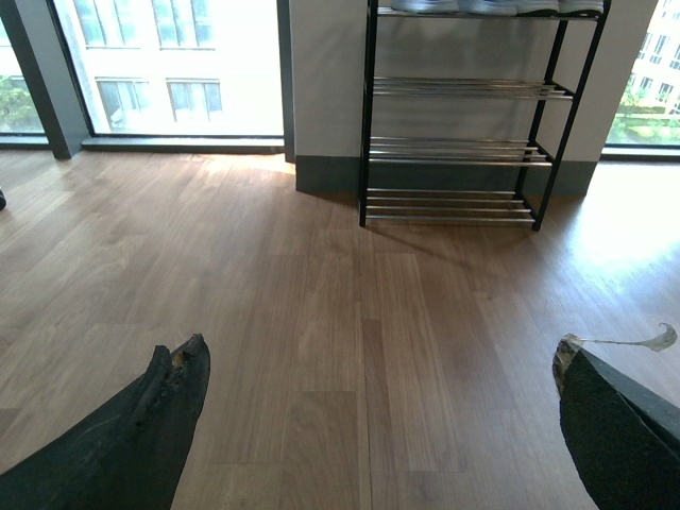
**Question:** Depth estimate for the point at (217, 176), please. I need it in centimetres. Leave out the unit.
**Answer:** 150.0

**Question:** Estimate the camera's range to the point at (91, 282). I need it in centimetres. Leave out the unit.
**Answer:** 95.1

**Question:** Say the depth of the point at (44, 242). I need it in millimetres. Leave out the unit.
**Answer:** 1110

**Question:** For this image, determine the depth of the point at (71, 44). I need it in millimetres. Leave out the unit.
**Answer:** 1532

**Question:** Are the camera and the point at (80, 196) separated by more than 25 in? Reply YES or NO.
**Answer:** YES

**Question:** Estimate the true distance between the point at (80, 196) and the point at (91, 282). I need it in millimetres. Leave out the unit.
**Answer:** 566

